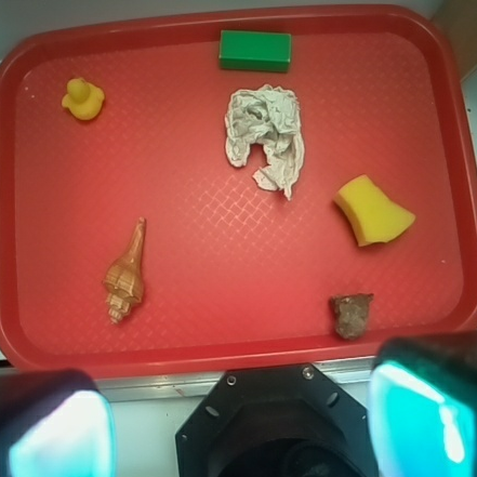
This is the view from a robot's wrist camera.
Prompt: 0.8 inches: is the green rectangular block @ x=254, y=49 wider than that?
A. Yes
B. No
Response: A.

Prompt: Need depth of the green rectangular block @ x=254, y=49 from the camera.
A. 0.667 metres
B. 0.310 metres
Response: B.

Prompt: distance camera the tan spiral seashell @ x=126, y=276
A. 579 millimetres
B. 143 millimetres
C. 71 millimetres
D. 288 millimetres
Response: D.

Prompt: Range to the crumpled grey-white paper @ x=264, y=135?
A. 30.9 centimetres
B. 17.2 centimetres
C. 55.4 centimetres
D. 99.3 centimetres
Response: A.

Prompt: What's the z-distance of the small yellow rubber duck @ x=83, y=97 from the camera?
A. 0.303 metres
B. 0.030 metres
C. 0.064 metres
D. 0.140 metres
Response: A.

